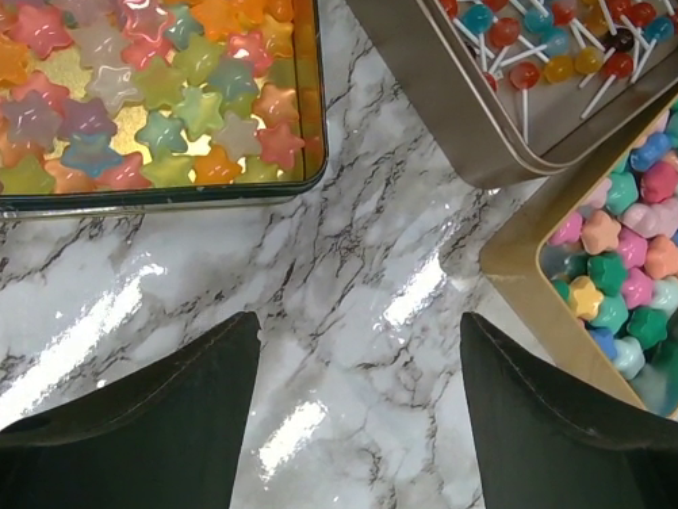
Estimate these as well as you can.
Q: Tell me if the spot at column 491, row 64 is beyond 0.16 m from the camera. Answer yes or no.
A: Yes.
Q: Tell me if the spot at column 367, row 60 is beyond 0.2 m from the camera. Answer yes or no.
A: Yes.
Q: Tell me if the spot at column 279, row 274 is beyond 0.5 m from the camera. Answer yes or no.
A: No.
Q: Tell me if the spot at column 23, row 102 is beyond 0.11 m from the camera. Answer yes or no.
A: Yes.
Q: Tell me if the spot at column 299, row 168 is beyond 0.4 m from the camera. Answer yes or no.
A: No.
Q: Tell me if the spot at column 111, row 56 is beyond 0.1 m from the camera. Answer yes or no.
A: Yes.
